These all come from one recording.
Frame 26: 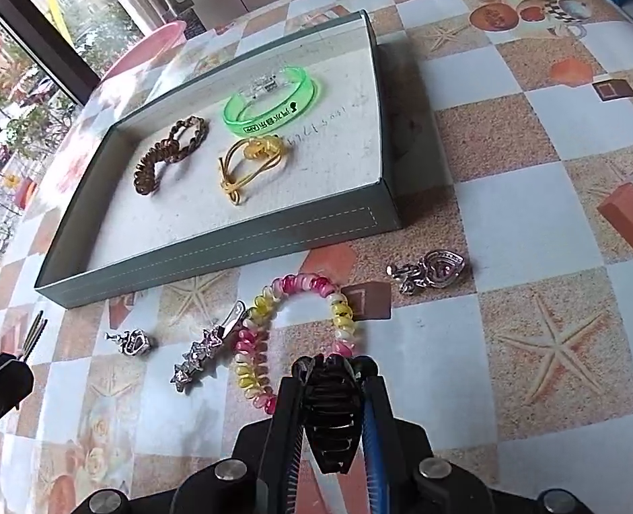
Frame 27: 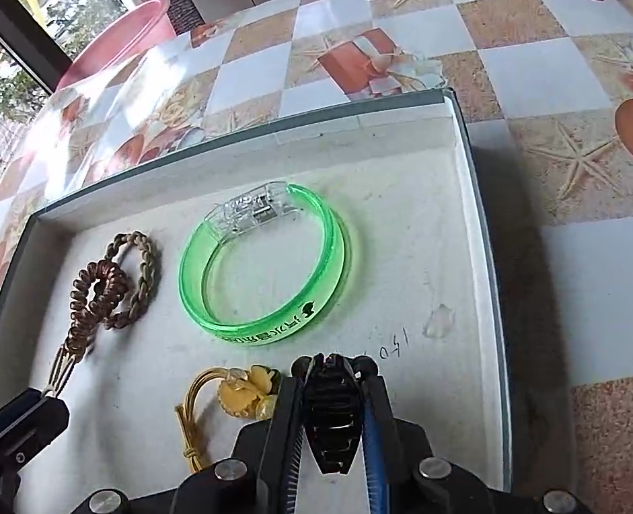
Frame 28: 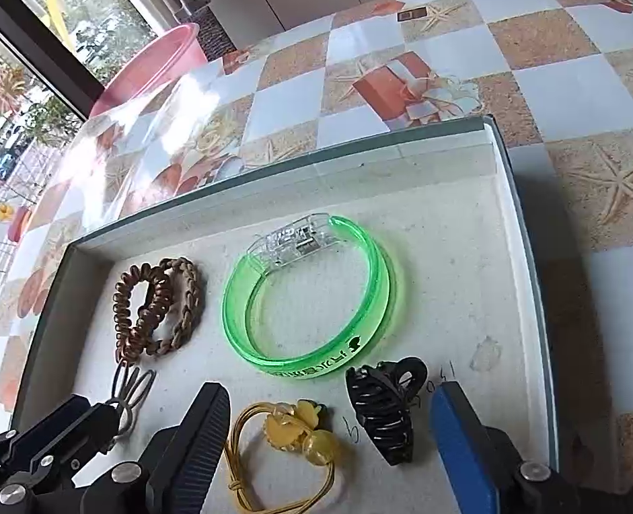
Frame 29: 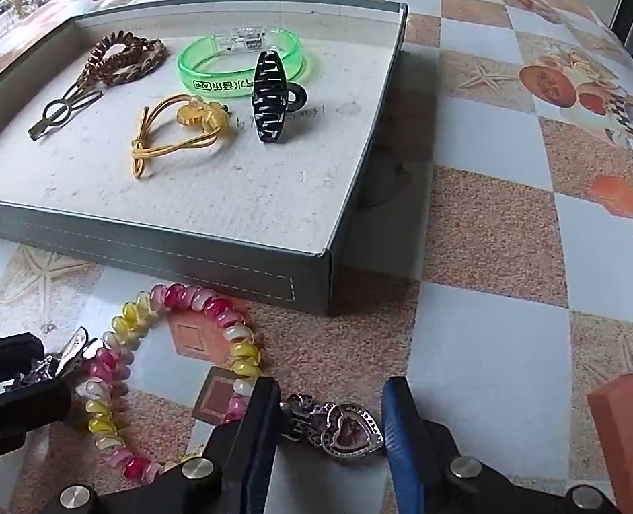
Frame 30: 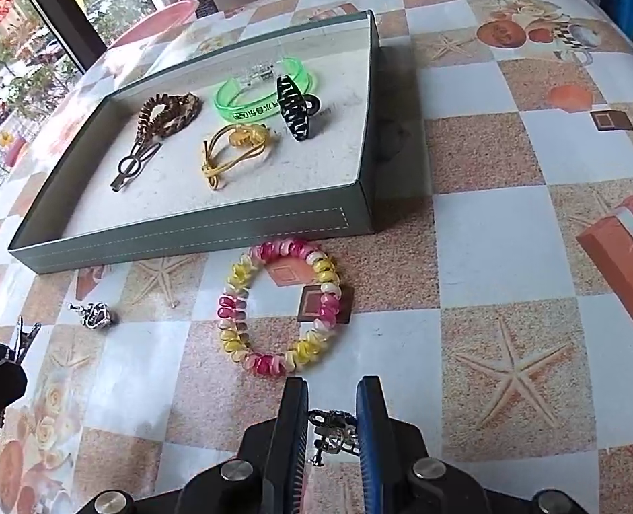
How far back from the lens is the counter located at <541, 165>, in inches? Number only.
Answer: 7.7
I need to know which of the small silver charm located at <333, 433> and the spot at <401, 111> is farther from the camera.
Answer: spot at <401, 111>
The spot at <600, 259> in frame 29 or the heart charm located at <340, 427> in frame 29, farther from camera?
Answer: spot at <600, 259> in frame 29
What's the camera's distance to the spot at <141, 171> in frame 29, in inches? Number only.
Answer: 7.1
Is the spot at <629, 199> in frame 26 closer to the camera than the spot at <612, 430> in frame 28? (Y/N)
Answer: N
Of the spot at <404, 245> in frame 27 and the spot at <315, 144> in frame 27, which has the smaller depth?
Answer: spot at <404, 245> in frame 27
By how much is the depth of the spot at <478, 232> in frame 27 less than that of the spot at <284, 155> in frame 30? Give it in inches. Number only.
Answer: 5.1
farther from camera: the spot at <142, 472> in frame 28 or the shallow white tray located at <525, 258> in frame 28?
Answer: shallow white tray located at <525, 258> in frame 28
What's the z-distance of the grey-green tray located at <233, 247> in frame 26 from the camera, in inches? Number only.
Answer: 8.9
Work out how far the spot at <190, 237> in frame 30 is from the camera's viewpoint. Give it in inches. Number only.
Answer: 8.9
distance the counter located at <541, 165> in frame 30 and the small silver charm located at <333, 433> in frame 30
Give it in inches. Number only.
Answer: 6.9
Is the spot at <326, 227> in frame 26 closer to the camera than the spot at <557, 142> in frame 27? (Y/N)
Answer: N
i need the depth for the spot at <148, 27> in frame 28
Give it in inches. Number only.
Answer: 51.6
